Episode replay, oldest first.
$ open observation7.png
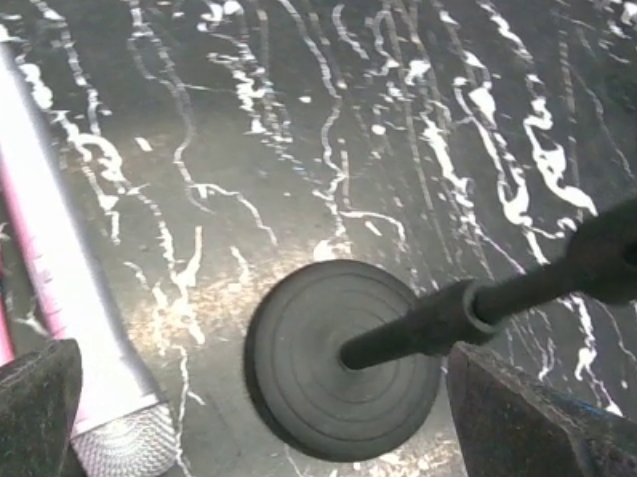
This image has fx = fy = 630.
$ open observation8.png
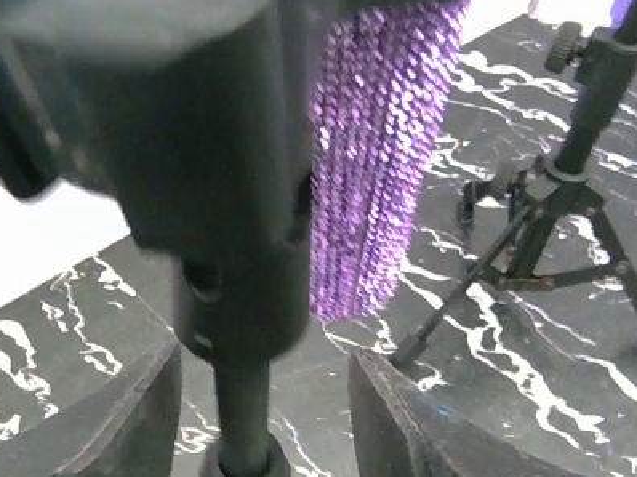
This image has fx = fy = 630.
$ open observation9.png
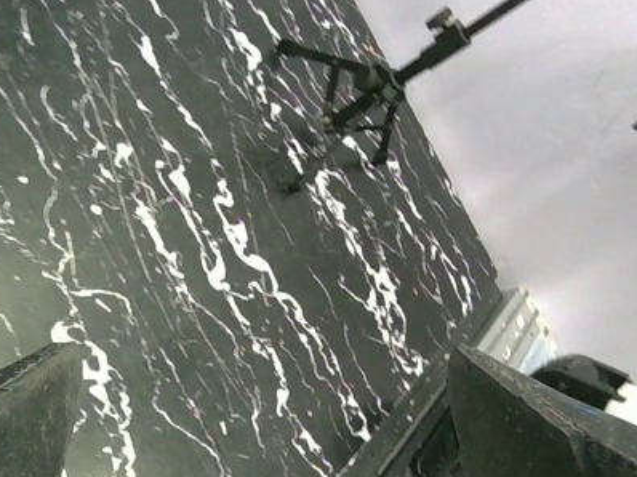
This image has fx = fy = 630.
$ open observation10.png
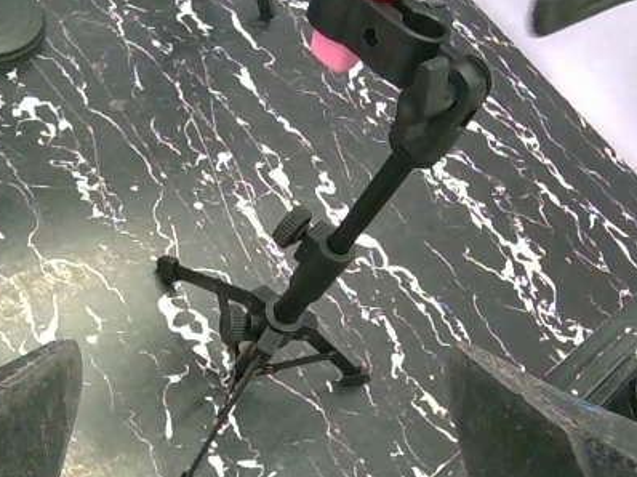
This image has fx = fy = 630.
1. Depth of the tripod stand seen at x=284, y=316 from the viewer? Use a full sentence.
The picture puts the tripod stand seen at x=284, y=316 at a depth of 12.8 inches.
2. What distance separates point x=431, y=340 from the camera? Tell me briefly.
From the lens, point x=431, y=340 is about 19.4 inches away.
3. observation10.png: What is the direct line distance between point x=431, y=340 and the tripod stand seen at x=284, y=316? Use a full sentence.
Measured point to point, point x=431, y=340 and the tripod stand seen at x=284, y=316 are 8.0 inches apart.
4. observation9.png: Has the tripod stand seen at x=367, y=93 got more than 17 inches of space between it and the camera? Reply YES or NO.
YES
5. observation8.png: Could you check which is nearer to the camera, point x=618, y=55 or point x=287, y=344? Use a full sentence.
Between point x=618, y=55 and point x=287, y=344, the one more in the foreground is point x=287, y=344.
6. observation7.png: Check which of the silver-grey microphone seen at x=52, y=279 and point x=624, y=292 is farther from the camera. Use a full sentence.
In terms of distance to the camera, between the silver-grey microphone seen at x=52, y=279 and point x=624, y=292 the larger belongs to the silver-grey microphone seen at x=52, y=279.
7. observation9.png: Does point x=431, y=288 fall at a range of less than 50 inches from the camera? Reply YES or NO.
YES
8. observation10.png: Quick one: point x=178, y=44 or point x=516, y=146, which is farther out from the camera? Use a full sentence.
As for point x=516, y=146 and point x=178, y=44, the farther away is point x=516, y=146.
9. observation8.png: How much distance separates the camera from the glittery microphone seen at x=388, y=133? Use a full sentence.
Judging by eye, the glittery microphone seen at x=388, y=133 is 4.4 inches from the camera.
